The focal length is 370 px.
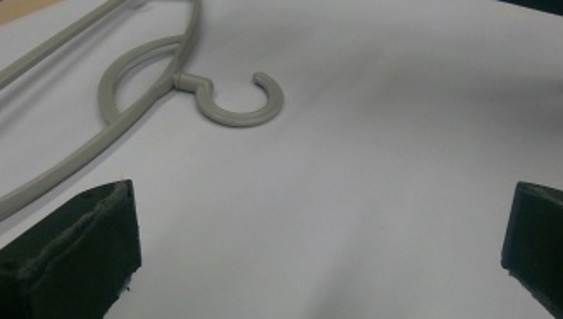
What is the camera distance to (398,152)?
0.827 ft

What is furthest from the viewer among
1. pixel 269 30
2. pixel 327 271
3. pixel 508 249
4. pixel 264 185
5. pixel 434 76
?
pixel 269 30

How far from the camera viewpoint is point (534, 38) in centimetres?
37.8

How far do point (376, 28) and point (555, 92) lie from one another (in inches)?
6.62

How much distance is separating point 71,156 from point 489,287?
9.76 inches

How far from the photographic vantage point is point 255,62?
1.039 ft

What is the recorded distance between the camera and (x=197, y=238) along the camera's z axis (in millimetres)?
198

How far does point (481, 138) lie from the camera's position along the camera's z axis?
0.878 feet

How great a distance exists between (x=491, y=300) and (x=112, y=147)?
0.235 metres

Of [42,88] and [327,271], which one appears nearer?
[327,271]

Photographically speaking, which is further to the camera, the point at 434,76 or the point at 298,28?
the point at 298,28

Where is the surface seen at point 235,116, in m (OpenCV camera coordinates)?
(-0.033, -0.030, 0.264)

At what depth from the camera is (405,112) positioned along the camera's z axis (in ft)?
0.925

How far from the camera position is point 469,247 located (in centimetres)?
20.4

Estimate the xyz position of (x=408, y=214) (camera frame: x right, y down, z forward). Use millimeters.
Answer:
(75, 32, 217)

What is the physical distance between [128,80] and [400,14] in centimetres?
28.2

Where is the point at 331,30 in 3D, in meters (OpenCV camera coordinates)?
(0.049, -0.125, 0.364)

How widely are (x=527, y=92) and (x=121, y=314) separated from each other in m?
0.340

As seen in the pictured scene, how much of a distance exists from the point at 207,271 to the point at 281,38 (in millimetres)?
236

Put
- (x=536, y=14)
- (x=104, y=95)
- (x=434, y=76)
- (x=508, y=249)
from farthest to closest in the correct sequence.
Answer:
1. (x=536, y=14)
2. (x=434, y=76)
3. (x=104, y=95)
4. (x=508, y=249)

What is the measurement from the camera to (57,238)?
0.062 m

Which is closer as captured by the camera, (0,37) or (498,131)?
(498,131)

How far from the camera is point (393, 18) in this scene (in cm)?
39.1
